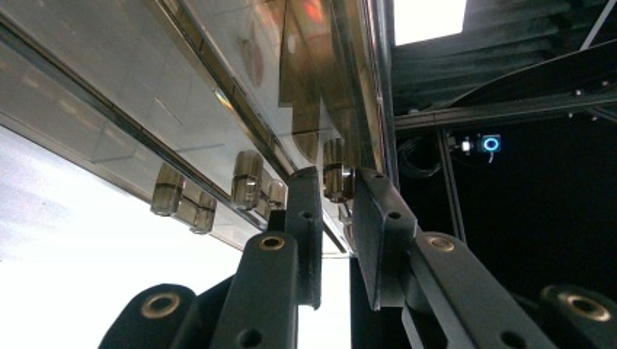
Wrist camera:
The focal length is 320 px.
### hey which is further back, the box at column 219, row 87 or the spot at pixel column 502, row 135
I'd go with the spot at pixel column 502, row 135.

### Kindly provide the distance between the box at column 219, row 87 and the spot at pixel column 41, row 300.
About 9.2 cm apart.

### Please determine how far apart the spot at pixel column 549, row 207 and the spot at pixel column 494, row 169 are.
Somewhere around 24.8 cm.

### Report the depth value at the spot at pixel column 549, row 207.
I'd estimate 123.5 cm.

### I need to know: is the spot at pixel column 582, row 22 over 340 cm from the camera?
No.

